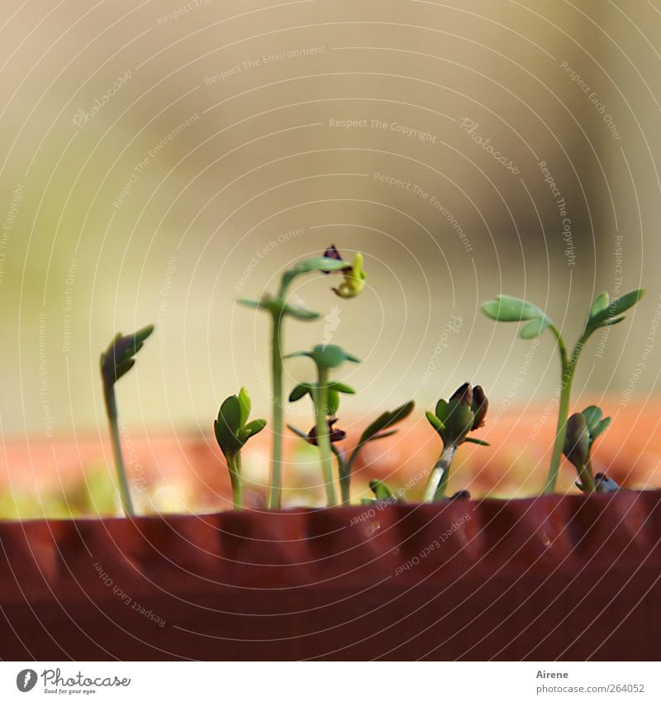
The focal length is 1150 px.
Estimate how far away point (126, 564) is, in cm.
12.7
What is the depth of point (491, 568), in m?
0.129
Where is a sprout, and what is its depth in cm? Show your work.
Location: (278, 318)
Endpoints: (270, 504), (302, 261)
Size in the image = sqrt((302 - 270)^2 + (504 - 261)^2) = 245 px
Actual size ≈ 2.9 cm
Distance from the camera = focal length * actual size / size in the image = 1150 * 2.9 / 245 = 13.6 cm
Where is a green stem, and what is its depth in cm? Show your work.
Location: (277, 412)
Endpoints: (277, 508), (278, 311)
Size in the image = sqrt((278 - 277)^2 + (508 - 311)^2) = 197 px
Actual size ≈ 2.5 cm
Distance from the camera = focal length * actual size / size in the image = 1150 * 2.5 / 197 = 14.6 cm
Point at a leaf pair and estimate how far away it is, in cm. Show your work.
Location: (543, 322)
Endpoints: (487, 314), (644, 294)
Size in the image = sqrt((644 - 487)^2 + (314 - 294)^2) = 158 px
Actual size ≈ 1.9 cm
Distance from the camera = focal length * actual size / size in the image = 1150 * 1.9 / 158 = 13.8 cm
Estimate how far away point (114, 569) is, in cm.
12.7
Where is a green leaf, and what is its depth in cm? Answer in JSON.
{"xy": [511, 309], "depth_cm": 13.9}
